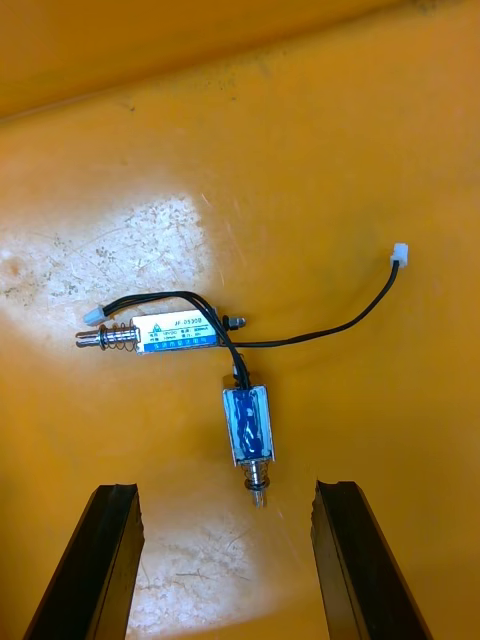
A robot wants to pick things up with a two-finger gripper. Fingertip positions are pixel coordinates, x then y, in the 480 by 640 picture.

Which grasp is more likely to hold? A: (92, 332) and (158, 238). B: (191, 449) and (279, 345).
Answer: B

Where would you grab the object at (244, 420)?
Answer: [[191, 411], [263, 322]]

